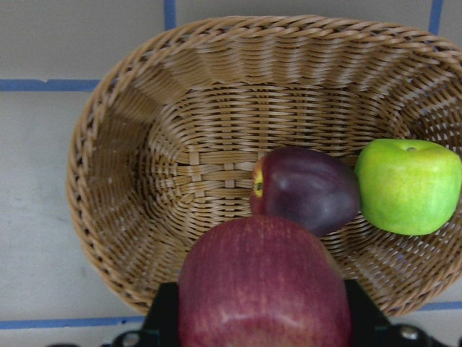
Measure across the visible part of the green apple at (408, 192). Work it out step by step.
Actual size ≈ 7.7 cm
Edge pixels: (408, 139), (408, 234)
Size in pixels = 234 - 139 = 95 px
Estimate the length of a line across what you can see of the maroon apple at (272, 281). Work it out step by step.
Actual size ≈ 6.4 cm
Edge pixels: (178, 281), (342, 281)
Size in pixels = 342 - 178 = 164 px
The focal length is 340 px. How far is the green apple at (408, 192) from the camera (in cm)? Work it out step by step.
Depth = focal length * actual size / size in pixels = 340 * 7.7 / 95 = 27.6 cm
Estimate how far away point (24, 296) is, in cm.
33.5
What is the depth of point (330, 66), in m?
0.280
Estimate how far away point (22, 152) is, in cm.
29.9
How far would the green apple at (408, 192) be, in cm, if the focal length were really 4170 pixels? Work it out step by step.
Depth = focal length * actual size / size in pixels = 4170 * 7.7 / 95 = 338.0 cm
